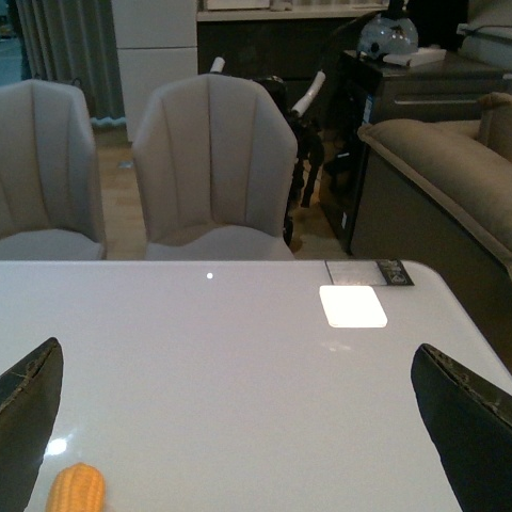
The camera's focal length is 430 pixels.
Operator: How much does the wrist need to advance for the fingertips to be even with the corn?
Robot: 5.4 inches
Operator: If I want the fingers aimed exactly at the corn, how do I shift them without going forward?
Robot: left by 4.5 inches, down by 11.1 inches
